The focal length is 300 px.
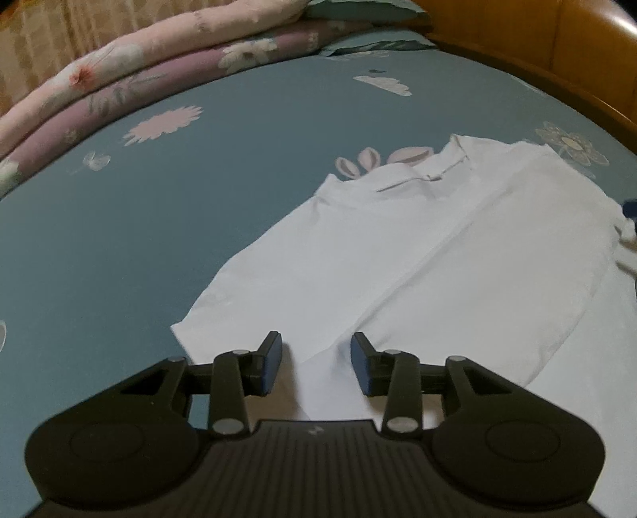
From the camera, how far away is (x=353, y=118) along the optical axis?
0.35m

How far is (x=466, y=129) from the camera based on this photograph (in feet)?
1.10

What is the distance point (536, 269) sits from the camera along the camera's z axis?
0.18 meters

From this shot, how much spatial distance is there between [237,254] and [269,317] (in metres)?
0.06

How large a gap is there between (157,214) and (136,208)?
3.9 cm

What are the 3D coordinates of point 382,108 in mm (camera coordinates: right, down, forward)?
(97, -231, 374)

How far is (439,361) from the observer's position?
0.15 m

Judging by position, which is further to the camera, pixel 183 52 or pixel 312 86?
pixel 183 52

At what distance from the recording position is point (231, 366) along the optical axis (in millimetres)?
94

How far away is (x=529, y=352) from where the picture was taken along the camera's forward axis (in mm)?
144

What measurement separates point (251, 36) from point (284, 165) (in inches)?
23.67

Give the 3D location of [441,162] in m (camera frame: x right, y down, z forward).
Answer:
(0.131, -0.110, 0.273)

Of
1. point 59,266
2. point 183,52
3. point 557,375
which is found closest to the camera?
point 557,375

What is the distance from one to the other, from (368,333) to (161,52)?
0.76 metres

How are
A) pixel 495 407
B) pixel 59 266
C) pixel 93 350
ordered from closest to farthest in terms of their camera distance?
1. pixel 495 407
2. pixel 93 350
3. pixel 59 266

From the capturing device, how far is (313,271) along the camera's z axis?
7.80 inches

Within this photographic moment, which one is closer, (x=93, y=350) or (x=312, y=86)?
(x=93, y=350)

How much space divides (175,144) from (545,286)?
17.75 inches

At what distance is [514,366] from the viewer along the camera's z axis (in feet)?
0.46

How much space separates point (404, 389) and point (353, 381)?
76 mm

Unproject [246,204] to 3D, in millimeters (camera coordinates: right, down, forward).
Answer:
(-60, -57, 254)

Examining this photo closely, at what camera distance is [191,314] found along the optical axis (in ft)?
0.60

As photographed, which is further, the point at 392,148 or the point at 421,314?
the point at 392,148
